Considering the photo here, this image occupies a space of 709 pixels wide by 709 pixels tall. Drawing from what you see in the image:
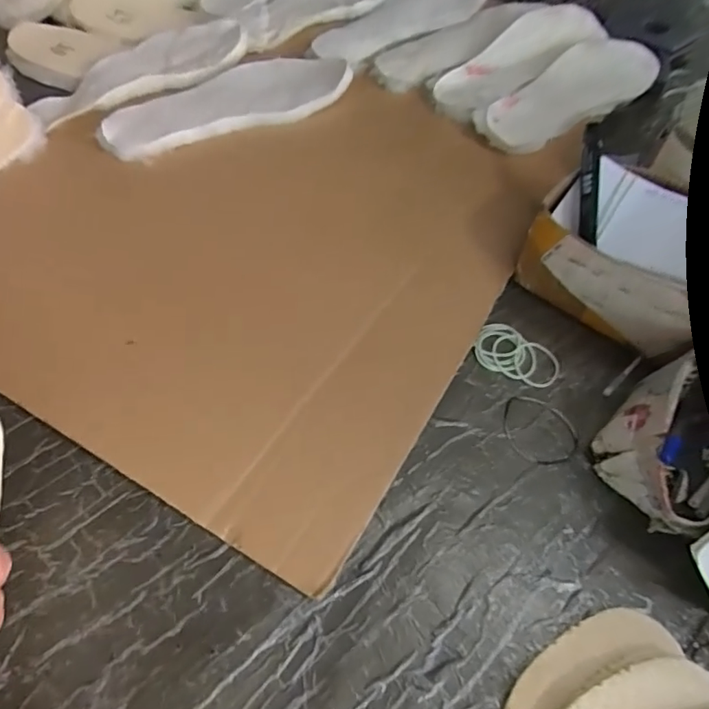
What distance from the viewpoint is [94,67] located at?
63.3cm

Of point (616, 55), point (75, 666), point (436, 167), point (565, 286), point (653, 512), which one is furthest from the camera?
point (616, 55)

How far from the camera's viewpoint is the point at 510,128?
592mm

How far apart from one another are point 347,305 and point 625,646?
42.9 centimetres

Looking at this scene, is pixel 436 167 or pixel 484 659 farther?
pixel 436 167

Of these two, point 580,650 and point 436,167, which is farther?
point 436,167

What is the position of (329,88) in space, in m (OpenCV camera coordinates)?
(-0.029, -0.302, 0.611)

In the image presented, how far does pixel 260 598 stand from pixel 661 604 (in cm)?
27.1

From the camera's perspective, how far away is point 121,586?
354 mm

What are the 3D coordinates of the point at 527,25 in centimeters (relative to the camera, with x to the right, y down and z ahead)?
(21.7, -41.2, 67.2)

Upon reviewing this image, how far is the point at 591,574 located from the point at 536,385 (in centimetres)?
15.3

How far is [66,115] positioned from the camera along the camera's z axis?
58.8 cm

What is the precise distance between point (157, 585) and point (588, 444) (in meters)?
0.334

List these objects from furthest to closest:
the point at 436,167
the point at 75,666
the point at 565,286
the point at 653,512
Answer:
the point at 436,167 → the point at 565,286 → the point at 653,512 → the point at 75,666

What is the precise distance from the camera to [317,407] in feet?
1.409

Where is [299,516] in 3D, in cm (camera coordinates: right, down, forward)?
(-4.0, 11.6, 38.6)

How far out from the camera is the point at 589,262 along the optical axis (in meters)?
0.435

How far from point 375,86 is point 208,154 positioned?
0.727 ft

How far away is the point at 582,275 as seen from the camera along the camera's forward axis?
44.8cm

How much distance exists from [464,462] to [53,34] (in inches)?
28.71

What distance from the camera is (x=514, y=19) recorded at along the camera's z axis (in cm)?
68.1

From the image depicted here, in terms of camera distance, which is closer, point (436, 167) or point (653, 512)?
point (653, 512)

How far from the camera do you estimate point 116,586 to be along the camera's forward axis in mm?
354
